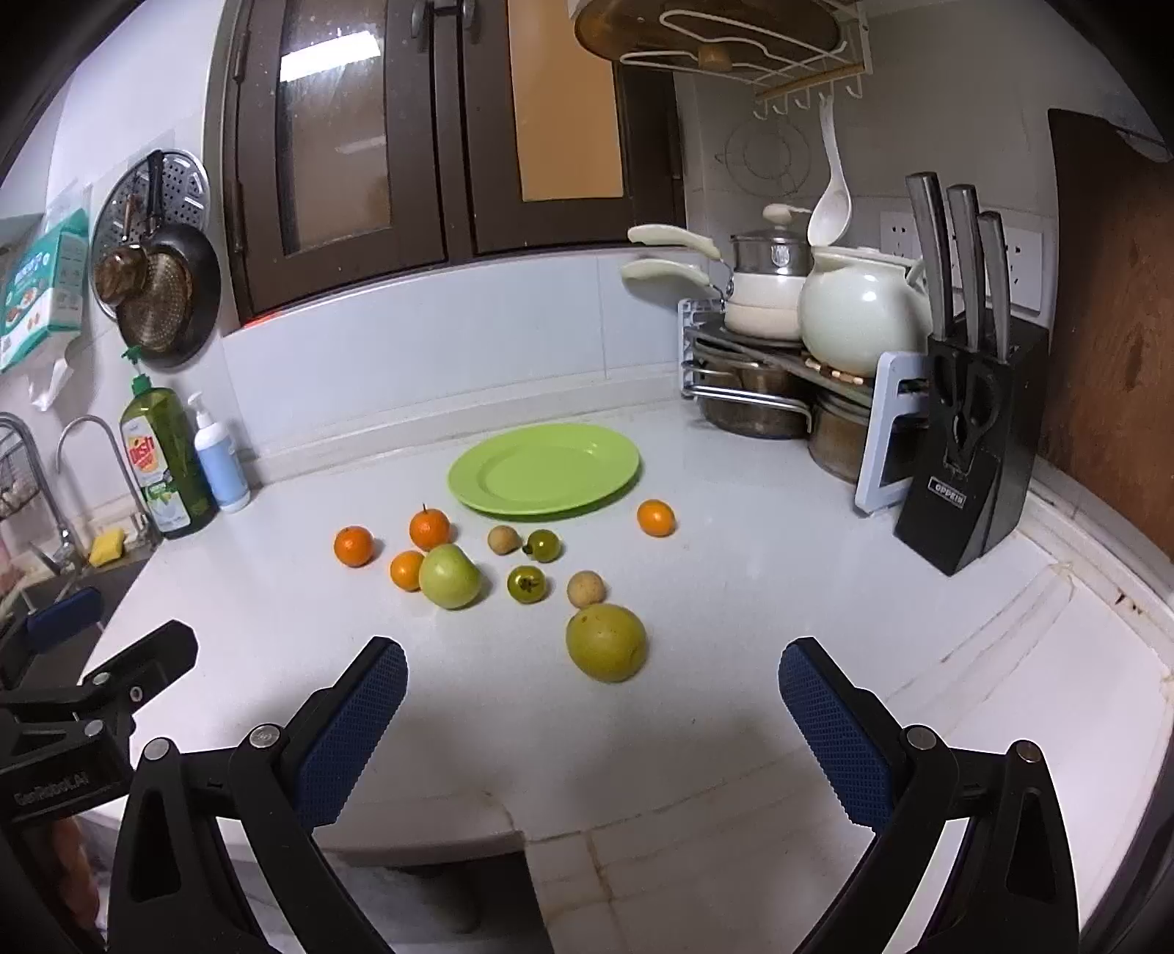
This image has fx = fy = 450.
Project the centers of the yellow-green citrus and the knife block at x=969, y=469 onto the image's horizontal axis. Which end of the resulting interval, right or left, comes from the knife block at x=969, y=469?
right
If a sideways scanning beam hits the yellow-green citrus after the white kettle, is it travelling toward the left or right?
left
If you numbered the knife block at x=969, y=469 and the green apple from right to left, which would get number 1: the knife block at x=969, y=469 or the green apple?
the knife block
If sunlight bounced off a mirror at the green apple and landed on the white kettle, which way in the frame would the reflected light travel, right or left?
right
If the photo is revealed on screen with an upward wipe, which of the knife block at x=969, y=469 or the white kettle shows up first?
the knife block
